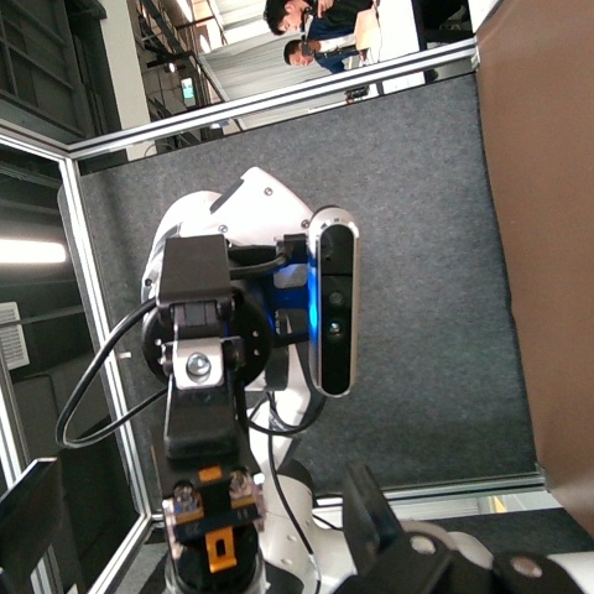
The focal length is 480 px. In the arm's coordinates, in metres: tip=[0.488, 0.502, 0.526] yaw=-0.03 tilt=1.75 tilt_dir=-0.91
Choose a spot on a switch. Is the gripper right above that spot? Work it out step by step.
Switch: pixel (215, 526)
Spot straight below the gripper: (206, 473)
Gap right in the image ≈ 0.010 m
Gap up in the image ≈ 0.014 m (measured parallel to the ground, though from here the point appears below the landing spot)
Image right, in the arm's axes = (cos(yaw), sin(yaw)) = (cos(-0.03), sin(-0.03)) = (1.000, -0.030)
Image up, in the arm's axes = (-sin(yaw), cos(yaw)) = (0.030, 1.000)
Move = gap right · image right + gap up · image up = 0.010 · (1.000, -0.030) + 0.014 · (0.030, 1.000) = (0.010, 0.014) m
Goal = tip + move = (0.488, 0.502) + (0.010, 0.014) = (0.498, 0.516) m
Distance to move = √(0.010² + 0.014²) = 0.017 m
Lined up (within 0.02 m)? 0.017 < 0.02, so yes
